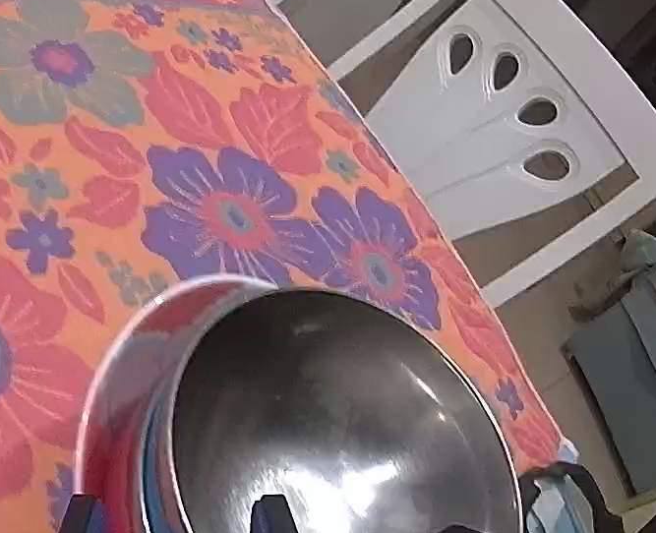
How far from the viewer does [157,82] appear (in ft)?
1.205

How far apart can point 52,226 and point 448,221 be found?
1.700 ft

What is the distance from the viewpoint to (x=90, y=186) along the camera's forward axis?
11.30 inches

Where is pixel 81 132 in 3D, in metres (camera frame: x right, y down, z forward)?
(-0.130, -0.077, 0.305)

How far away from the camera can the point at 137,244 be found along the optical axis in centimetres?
28.2

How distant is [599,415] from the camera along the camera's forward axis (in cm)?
193.4

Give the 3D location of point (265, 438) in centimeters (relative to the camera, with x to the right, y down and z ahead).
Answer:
(-1.7, 4.8, 16.3)

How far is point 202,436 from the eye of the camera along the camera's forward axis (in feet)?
0.490

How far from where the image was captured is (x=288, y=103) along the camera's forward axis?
0.429 m

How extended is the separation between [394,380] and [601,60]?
1.874 ft

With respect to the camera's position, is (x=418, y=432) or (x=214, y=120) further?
(x=214, y=120)

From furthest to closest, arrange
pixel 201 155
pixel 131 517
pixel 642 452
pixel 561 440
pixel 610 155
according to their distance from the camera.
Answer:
pixel 642 452 > pixel 610 155 > pixel 561 440 > pixel 201 155 > pixel 131 517

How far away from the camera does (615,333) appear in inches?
73.95

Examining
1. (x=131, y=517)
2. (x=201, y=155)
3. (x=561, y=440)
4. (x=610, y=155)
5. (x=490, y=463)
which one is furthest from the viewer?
(x=610, y=155)

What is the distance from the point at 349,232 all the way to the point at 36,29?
23.9 cm

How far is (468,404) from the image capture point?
191 mm

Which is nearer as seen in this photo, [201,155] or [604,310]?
[201,155]

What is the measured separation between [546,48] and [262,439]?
0.631 meters

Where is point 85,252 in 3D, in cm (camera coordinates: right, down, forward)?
(-11.1, -0.8, 26.3)

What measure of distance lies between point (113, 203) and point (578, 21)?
22.58 inches

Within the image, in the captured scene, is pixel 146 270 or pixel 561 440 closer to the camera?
pixel 146 270

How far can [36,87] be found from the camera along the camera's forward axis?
0.309 meters

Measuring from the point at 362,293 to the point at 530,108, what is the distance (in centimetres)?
44.6
